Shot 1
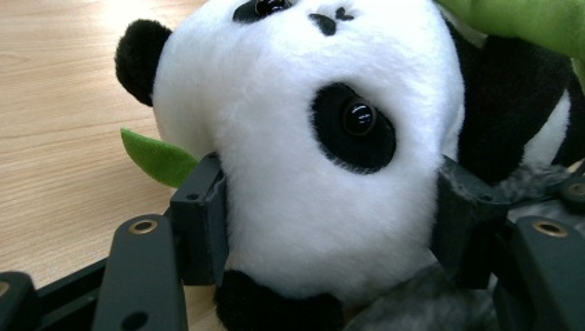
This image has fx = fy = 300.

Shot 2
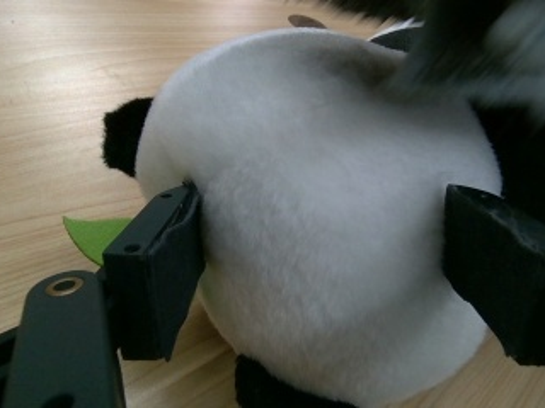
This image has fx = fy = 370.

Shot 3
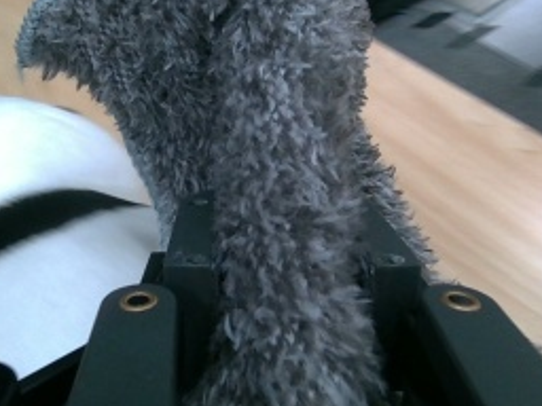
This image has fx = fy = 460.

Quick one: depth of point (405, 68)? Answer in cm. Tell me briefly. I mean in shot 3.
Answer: From the lens, point (405, 68) is about 39.0 cm away.
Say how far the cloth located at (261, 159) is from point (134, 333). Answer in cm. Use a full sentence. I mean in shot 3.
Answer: Measured point to point, the cloth located at (261, 159) and point (134, 333) are 3.8 cm apart.
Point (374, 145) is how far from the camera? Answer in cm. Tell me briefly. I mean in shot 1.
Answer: The depth of point (374, 145) is 8.1 cm.
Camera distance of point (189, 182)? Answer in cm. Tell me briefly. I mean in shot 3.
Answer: The photo places point (189, 182) at a depth of 10.8 cm.
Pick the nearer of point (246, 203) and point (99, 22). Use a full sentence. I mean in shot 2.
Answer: Looking at point (246, 203) and point (99, 22), what sits nearer the lens is point (246, 203).
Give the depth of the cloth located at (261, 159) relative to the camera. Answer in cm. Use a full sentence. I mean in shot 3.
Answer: The range from the camera to the cloth located at (261, 159) is 8.5 cm.
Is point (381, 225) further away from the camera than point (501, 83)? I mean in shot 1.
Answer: Nope
